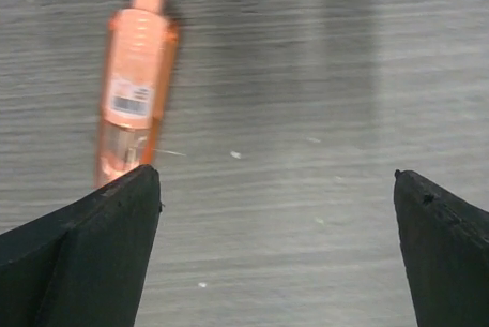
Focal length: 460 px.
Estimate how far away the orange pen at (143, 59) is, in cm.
18.1
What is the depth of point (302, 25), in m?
0.20
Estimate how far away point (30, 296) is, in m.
0.07
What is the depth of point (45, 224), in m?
0.09
